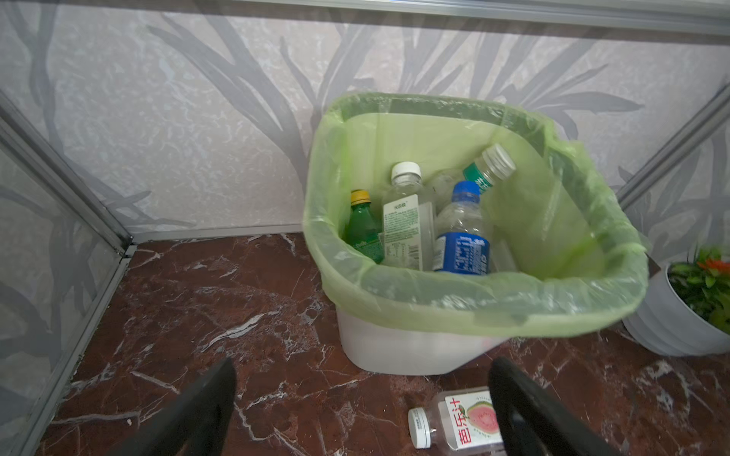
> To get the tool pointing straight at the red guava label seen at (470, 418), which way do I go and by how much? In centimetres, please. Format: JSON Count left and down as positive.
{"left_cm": -13.9, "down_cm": 26.5}
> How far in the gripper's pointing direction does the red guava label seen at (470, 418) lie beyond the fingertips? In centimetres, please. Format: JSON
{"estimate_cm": 12.8}
